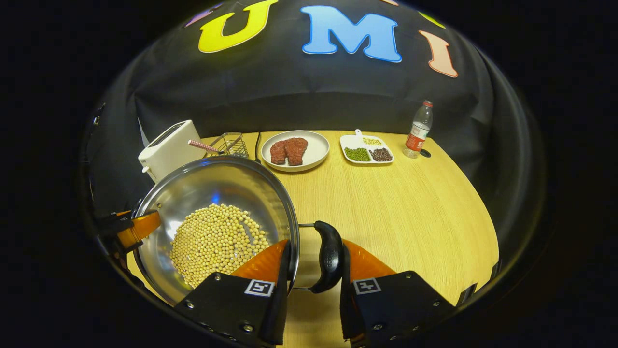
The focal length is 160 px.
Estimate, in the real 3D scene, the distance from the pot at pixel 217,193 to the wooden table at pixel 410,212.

Around 39.6 centimeters.

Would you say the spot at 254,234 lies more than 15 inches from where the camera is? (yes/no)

No.

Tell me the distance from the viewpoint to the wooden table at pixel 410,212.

Around 29.4 centimeters.

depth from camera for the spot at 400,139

Around 53.4 centimeters.

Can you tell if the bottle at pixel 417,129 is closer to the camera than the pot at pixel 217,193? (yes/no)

No.

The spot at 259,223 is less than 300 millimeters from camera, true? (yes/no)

Yes.

